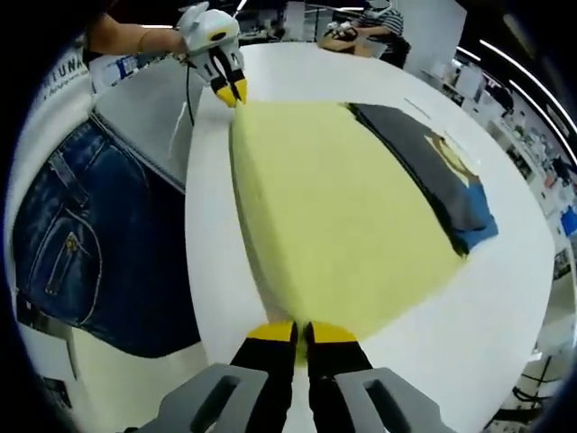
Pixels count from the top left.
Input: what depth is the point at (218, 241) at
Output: roughly 16.8 centimeters
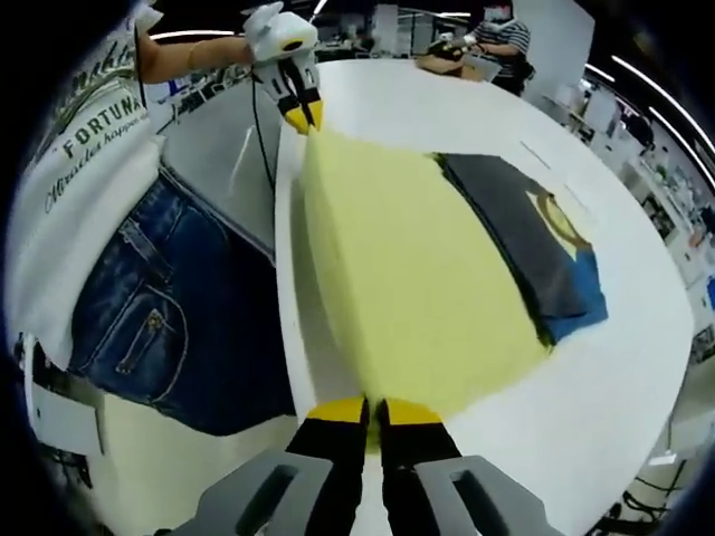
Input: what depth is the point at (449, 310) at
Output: roughly 19.2 centimeters
